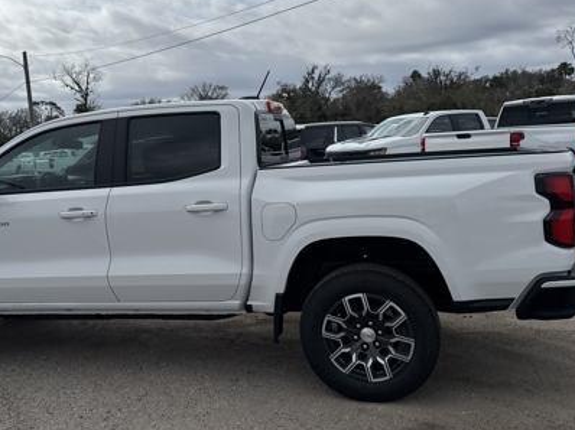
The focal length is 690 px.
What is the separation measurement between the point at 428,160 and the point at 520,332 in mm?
2298

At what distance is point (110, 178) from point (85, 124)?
0.48 m

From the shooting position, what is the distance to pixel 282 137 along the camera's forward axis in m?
5.10

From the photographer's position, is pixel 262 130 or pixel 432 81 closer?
pixel 262 130

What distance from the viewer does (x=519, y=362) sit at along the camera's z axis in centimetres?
512

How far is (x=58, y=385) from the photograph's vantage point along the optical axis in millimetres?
4712

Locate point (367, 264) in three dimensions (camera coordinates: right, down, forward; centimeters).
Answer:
(49, 30, 432)

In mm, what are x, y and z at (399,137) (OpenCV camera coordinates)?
(2260, -1580, 14235)

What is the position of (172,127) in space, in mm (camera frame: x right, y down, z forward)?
(-800, -610, 4725)

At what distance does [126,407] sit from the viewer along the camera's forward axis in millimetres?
4338

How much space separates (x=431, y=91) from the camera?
56635 mm

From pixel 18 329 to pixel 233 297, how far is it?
8.96 ft

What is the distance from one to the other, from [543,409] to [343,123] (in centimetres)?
1710

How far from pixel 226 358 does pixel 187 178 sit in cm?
152

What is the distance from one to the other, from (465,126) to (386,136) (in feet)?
6.48

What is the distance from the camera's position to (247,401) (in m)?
4.42

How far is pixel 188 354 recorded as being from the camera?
17.5 feet

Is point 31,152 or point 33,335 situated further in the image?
point 33,335

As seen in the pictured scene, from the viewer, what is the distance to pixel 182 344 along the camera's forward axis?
5597mm

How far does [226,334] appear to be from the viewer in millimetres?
5864

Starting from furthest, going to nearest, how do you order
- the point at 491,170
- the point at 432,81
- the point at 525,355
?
1. the point at 432,81
2. the point at 525,355
3. the point at 491,170

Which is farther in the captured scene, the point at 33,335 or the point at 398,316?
the point at 33,335

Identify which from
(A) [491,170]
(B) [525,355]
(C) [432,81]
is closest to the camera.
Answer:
(A) [491,170]
